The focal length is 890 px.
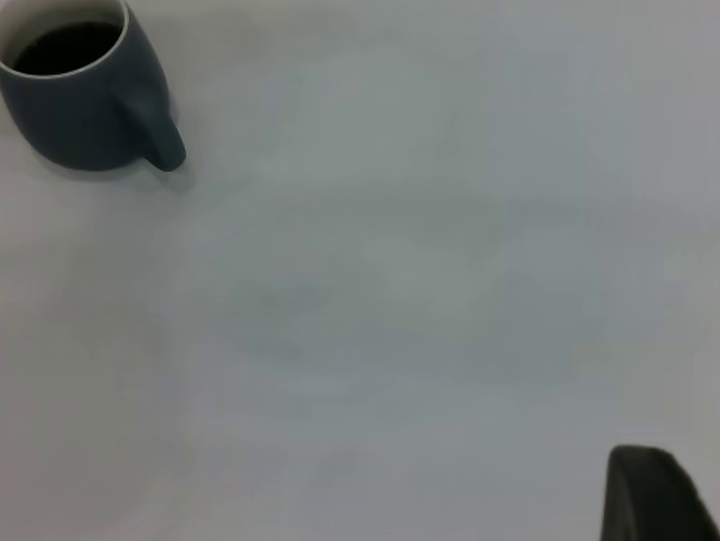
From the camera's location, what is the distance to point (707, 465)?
48.1cm

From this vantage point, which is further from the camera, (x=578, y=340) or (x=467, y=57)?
(x=467, y=57)

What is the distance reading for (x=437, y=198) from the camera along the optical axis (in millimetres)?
566

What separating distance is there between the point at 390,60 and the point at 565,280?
0.203 meters

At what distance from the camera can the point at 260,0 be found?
0.650 meters

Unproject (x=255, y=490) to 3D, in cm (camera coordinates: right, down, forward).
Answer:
(-5.5, 11.7, 47.8)

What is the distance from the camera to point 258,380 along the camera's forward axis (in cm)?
50.8

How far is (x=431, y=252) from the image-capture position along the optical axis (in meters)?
0.547

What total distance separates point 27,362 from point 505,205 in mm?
300

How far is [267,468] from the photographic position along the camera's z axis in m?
0.483

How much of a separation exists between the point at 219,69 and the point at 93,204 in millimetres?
131

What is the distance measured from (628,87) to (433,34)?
0.459ft

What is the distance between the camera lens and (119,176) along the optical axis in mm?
578

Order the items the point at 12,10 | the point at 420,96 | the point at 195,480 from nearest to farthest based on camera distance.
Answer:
the point at 195,480
the point at 12,10
the point at 420,96

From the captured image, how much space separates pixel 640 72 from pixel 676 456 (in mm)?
272

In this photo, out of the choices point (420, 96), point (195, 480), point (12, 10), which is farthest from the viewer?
point (420, 96)

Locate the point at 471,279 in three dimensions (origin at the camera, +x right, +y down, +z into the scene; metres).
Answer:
(0.067, 0.005, 0.537)

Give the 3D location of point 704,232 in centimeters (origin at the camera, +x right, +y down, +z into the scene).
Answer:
(21.3, -2.4, 55.1)

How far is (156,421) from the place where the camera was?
0.497 metres

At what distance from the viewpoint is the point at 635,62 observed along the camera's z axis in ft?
2.028

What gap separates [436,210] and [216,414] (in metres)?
0.185

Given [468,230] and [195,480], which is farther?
[468,230]

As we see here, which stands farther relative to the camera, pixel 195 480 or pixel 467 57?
pixel 467 57
